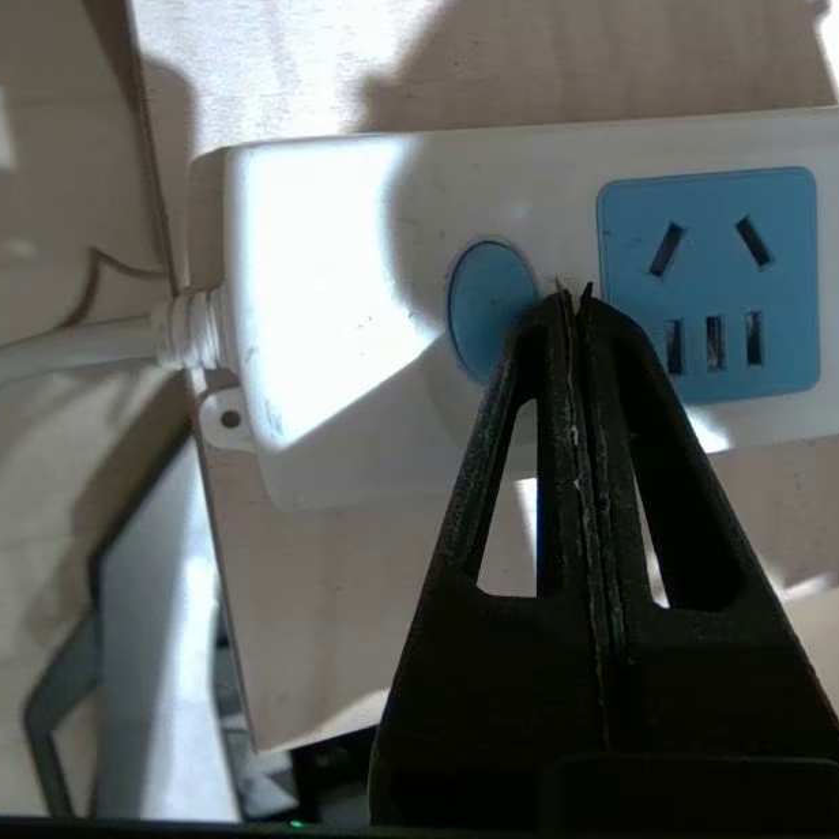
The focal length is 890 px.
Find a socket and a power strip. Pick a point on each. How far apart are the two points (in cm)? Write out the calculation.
Socket: pixel (703, 234), depth ≈ 13.1 cm
Power strip: pixel (824, 244), depth ≈ 13.5 cm
Gap in the image plane ≈ 2.0 cm
Depth gap = 13.5 − 13.1 = 0.4 cm
Straight-line distance = √(gap in the image plane² + depth gap²) = √(2.0² + 0.4²) = 2.0 cm
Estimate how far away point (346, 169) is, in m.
0.123
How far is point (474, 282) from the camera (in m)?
0.127
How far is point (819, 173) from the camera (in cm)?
13.3
